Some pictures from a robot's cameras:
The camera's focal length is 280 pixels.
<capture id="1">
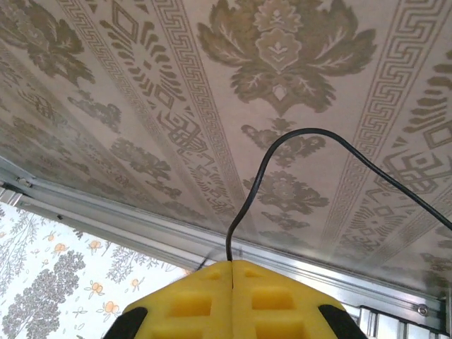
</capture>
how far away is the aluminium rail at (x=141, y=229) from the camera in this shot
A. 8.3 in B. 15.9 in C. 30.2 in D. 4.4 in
B.
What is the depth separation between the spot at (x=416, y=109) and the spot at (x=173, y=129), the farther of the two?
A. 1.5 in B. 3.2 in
B.
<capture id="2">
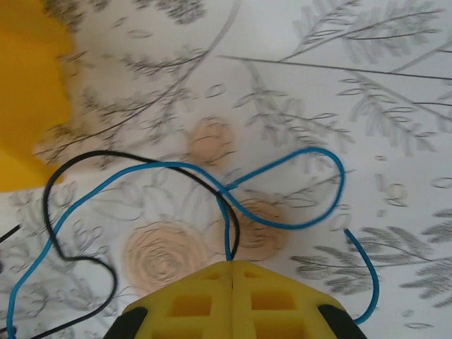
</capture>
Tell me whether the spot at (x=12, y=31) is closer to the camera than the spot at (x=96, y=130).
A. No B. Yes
B.
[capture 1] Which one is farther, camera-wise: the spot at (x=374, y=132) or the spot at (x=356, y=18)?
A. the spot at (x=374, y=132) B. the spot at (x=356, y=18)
A.
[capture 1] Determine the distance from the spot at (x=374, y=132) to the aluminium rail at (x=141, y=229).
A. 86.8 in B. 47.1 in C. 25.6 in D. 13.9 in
D.
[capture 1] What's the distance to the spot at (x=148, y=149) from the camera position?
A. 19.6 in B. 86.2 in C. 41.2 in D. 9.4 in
D.
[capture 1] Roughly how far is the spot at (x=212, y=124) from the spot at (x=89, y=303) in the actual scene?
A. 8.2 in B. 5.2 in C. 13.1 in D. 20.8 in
C.
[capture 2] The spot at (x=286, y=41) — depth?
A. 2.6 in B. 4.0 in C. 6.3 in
B.
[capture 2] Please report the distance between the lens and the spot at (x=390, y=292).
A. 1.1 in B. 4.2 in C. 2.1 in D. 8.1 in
B.
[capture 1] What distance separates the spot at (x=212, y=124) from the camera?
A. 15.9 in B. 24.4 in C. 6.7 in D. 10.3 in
C.
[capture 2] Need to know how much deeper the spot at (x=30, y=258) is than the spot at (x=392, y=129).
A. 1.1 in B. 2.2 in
A.
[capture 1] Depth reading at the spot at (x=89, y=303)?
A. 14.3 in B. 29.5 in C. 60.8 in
A.
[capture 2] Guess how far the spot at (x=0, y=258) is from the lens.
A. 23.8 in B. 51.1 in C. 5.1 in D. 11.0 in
C.
